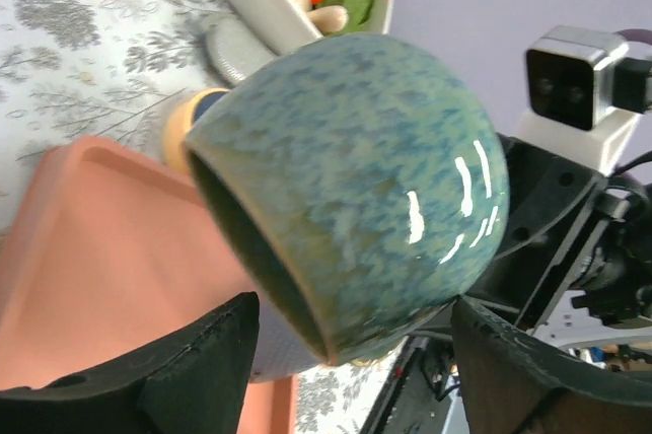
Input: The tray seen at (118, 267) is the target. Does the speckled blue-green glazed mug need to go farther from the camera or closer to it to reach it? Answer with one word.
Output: farther
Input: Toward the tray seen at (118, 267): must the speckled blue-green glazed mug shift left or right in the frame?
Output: left
